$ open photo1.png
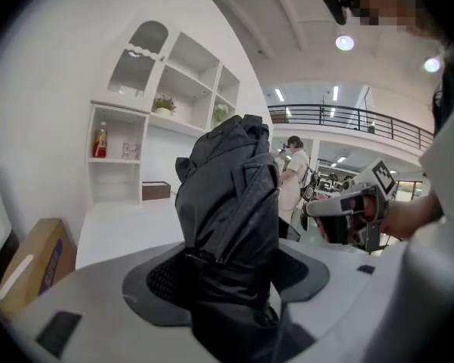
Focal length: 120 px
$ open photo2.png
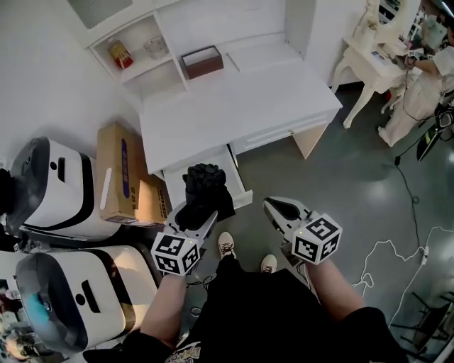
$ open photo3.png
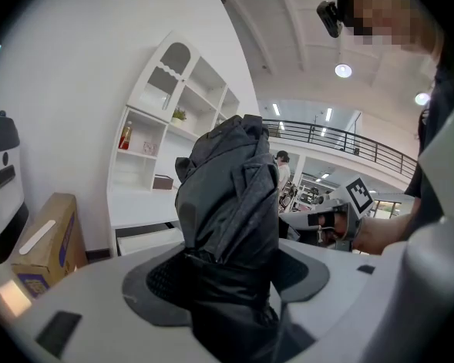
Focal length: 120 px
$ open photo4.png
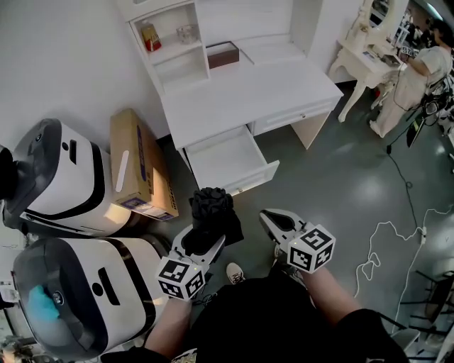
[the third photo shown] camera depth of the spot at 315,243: 6 inches
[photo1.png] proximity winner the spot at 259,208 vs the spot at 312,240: the spot at 259,208
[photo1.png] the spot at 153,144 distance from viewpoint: 29 inches
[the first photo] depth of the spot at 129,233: 14 inches
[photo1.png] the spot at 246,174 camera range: 3 inches
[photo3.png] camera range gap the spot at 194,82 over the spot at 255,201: 34 inches
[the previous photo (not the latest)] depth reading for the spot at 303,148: 138 inches
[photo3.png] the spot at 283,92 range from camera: 154 inches
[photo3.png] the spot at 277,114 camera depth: 176 inches
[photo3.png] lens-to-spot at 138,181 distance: 32 inches
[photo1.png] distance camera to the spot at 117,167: 23 inches
